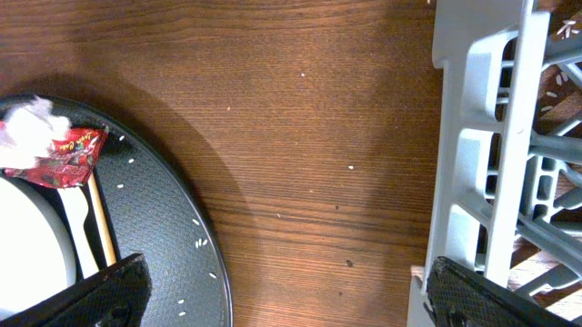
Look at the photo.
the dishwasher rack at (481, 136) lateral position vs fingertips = 4in right.
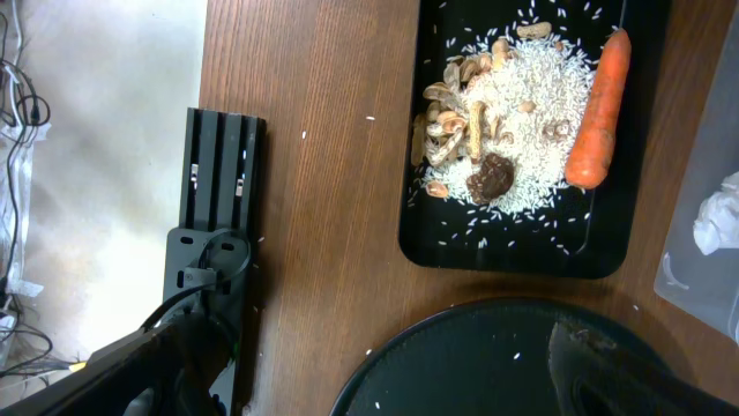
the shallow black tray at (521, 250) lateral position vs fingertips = 5in right.
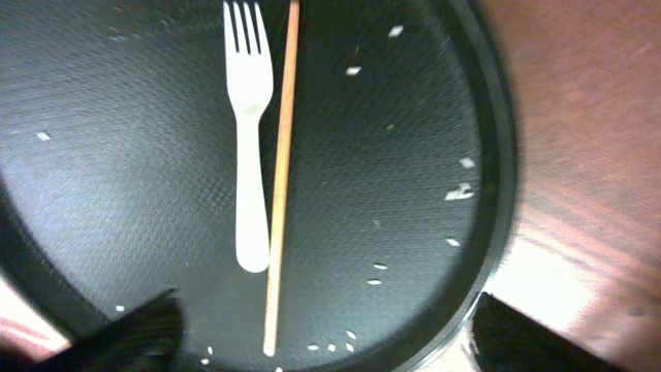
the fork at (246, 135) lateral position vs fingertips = 2in left.
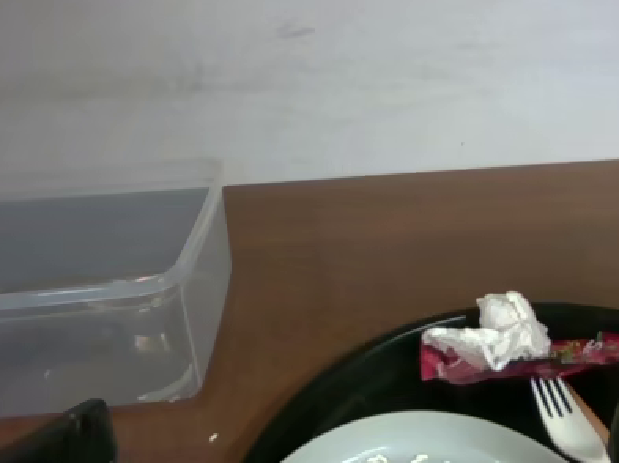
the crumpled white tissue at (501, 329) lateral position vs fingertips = 3in right.
